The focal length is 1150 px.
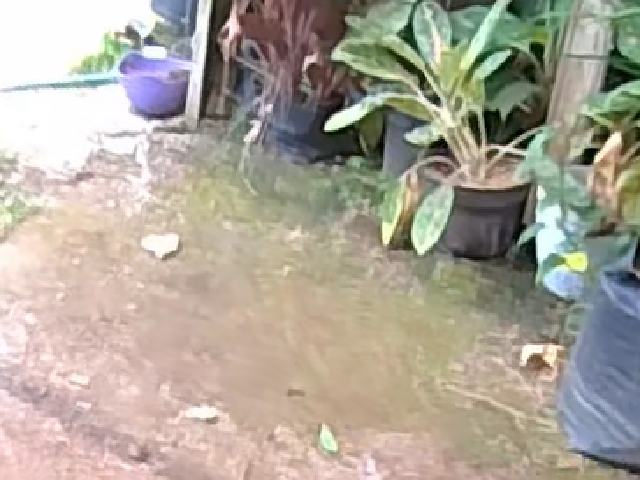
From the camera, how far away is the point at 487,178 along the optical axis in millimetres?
2090

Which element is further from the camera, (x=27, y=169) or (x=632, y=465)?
(x=27, y=169)

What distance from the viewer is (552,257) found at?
1850mm

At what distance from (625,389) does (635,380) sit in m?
0.02

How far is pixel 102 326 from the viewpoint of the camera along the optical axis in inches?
69.51

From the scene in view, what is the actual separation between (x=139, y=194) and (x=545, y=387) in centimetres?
88.7

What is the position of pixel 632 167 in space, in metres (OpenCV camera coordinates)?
(0.520, -0.122, 1.941)

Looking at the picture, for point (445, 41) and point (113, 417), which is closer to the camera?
point (113, 417)

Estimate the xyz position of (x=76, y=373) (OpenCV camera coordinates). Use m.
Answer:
(-0.353, 0.193, 1.654)

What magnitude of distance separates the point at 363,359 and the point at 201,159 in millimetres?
770

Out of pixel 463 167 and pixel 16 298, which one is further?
pixel 463 167

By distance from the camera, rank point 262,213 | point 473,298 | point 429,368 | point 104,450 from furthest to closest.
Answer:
point 262,213
point 473,298
point 429,368
point 104,450

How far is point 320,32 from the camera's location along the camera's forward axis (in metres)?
2.29

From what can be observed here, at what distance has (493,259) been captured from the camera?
212.2cm

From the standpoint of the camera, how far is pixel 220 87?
2458 millimetres

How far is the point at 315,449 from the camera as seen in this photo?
61.74 inches

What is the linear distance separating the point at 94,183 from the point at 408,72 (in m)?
0.65

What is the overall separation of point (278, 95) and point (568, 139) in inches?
25.38

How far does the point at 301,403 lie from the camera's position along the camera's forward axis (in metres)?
1.66

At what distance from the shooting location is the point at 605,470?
156.7cm

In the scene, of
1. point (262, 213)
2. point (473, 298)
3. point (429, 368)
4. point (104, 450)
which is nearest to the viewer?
point (104, 450)

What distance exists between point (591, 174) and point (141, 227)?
804 millimetres

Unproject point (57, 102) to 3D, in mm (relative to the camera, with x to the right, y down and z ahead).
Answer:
(-600, -313, 2574)
